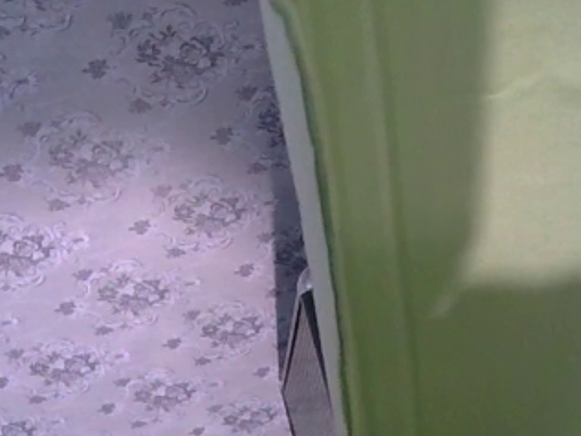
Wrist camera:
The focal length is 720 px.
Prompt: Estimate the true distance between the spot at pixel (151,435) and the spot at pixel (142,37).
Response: 36.1 cm.

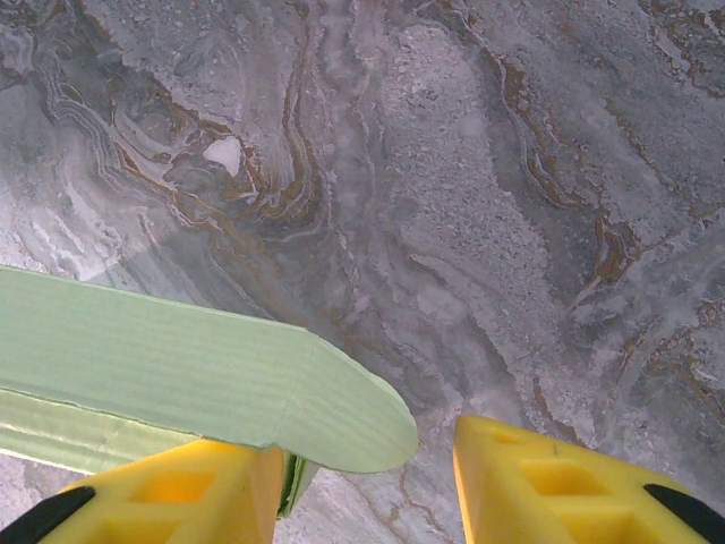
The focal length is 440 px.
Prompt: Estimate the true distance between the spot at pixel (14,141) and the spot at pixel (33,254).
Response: 6.5 cm.

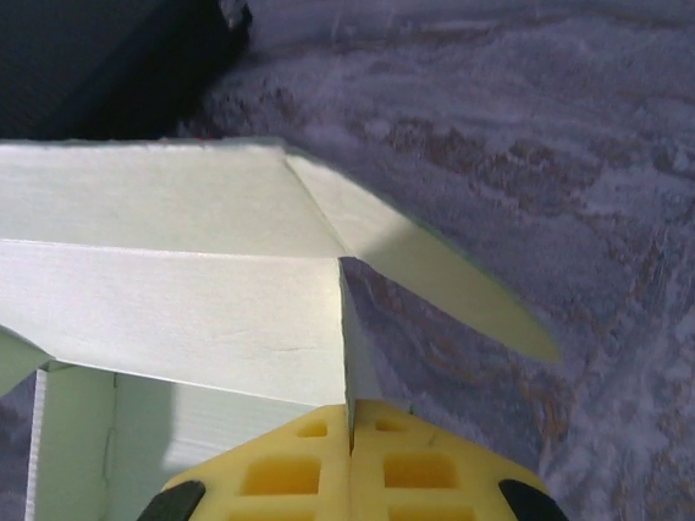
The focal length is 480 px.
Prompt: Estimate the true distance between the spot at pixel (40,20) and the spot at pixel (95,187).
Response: 30.2 cm.

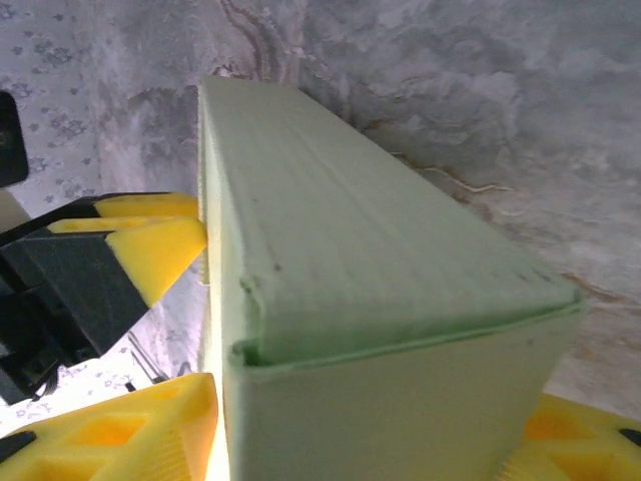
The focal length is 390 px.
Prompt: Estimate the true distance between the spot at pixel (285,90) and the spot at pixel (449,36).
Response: 7.4 cm.

